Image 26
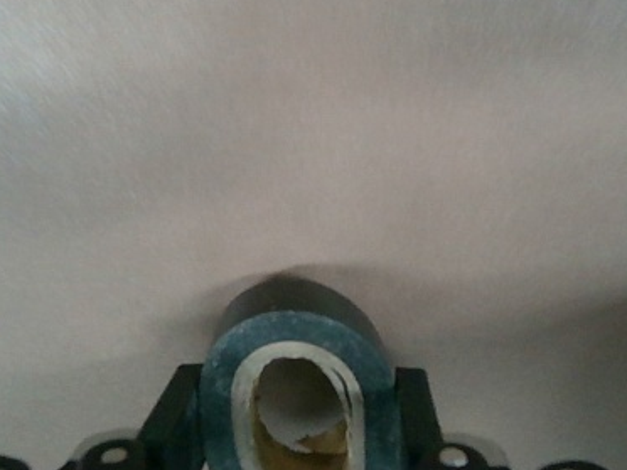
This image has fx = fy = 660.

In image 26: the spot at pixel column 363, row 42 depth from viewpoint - 147 millimetres
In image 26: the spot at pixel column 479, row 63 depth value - 148 millimetres
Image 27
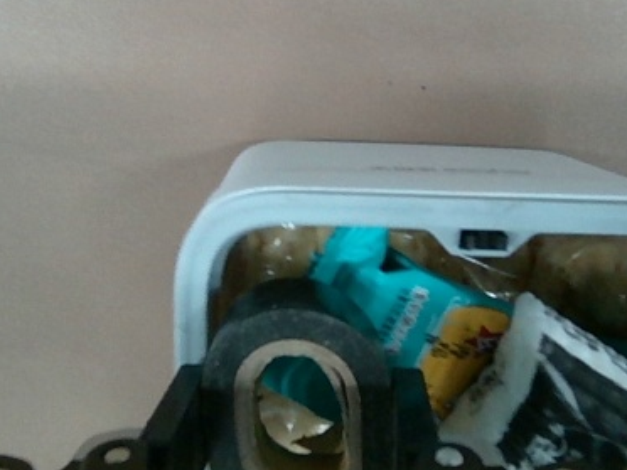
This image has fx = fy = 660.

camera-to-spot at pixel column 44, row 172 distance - 264 millimetres
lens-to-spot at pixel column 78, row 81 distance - 254 millimetres
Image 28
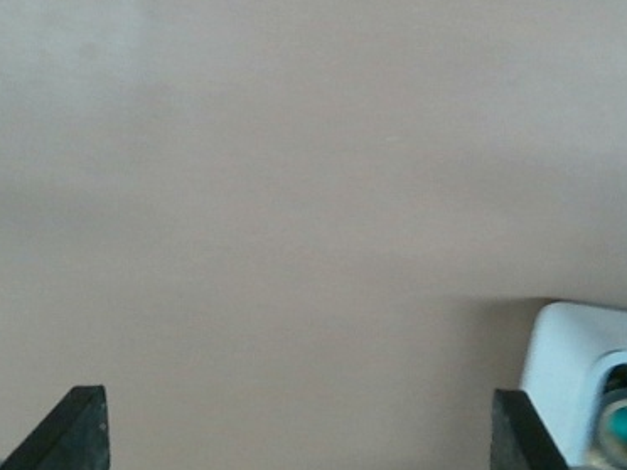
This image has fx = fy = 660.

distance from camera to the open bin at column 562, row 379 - 428 millimetres
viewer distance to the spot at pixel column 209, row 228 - 503 millimetres
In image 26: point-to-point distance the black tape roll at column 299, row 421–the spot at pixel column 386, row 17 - 105 millimetres
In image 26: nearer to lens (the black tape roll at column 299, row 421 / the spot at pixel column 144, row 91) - the spot at pixel column 144, row 91
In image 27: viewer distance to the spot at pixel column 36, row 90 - 255 millimetres
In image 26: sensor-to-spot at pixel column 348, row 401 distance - 155 millimetres
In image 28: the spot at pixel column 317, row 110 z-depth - 482 millimetres
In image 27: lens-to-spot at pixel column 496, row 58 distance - 256 millimetres
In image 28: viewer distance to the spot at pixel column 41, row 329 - 523 millimetres
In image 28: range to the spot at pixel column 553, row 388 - 439 millimetres
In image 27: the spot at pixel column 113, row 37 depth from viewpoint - 250 millimetres
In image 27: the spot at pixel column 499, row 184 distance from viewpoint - 161 millimetres
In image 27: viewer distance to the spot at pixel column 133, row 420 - 297 millimetres
